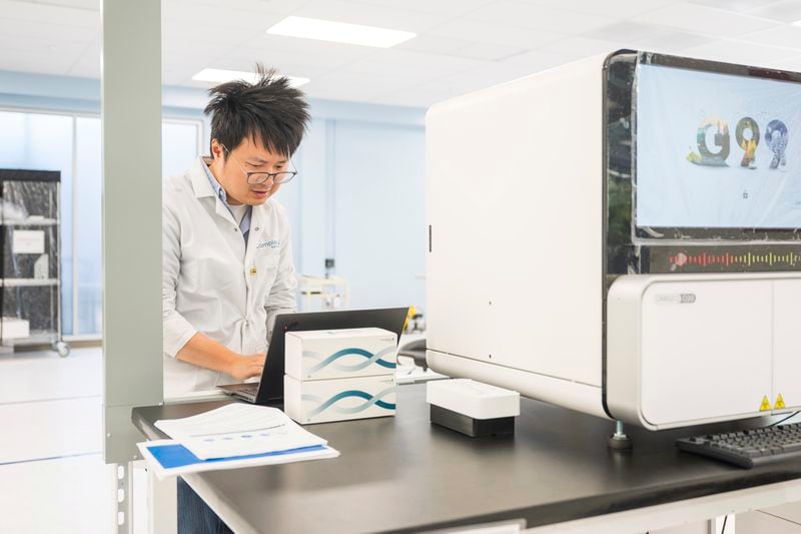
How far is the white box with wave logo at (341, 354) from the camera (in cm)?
115.8
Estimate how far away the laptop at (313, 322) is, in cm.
125.7
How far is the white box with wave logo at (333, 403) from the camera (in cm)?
115.2
